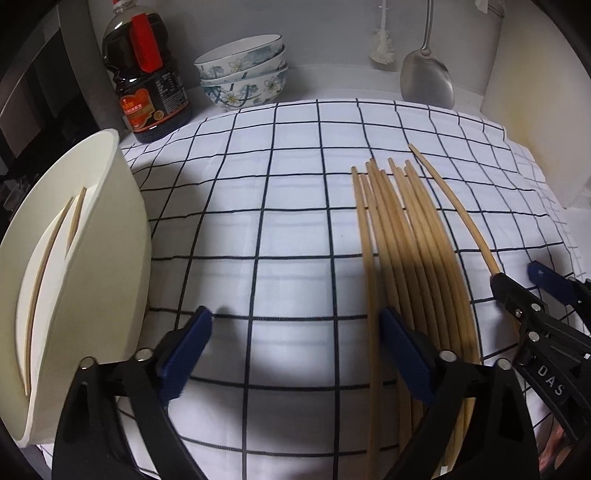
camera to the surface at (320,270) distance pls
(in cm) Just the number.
13.5
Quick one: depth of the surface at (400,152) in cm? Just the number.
19.2
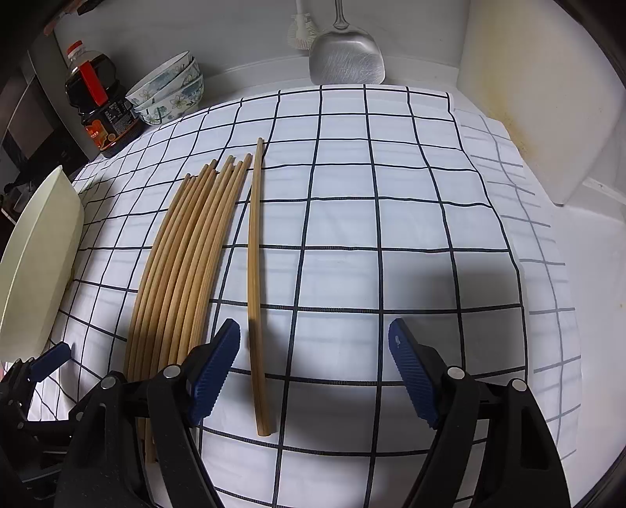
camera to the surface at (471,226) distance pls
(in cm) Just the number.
13.7
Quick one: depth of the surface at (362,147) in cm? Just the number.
18.7
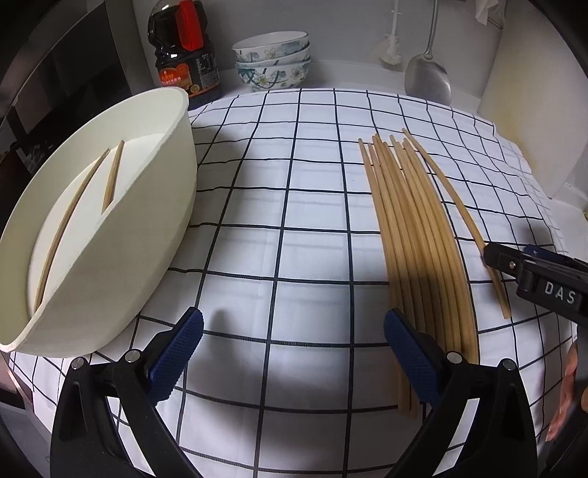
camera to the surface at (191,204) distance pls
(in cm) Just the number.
15.3
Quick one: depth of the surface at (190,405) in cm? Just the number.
9.4
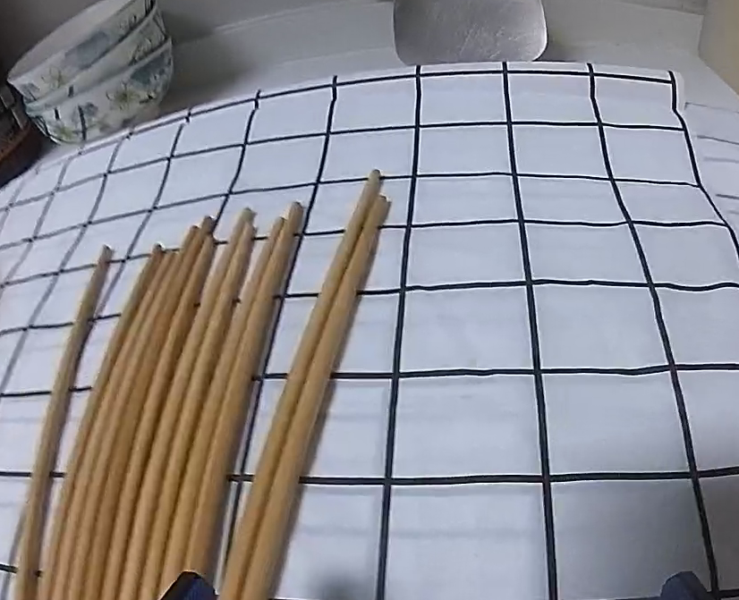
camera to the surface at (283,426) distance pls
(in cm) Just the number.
17.0
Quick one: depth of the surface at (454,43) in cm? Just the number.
30.8
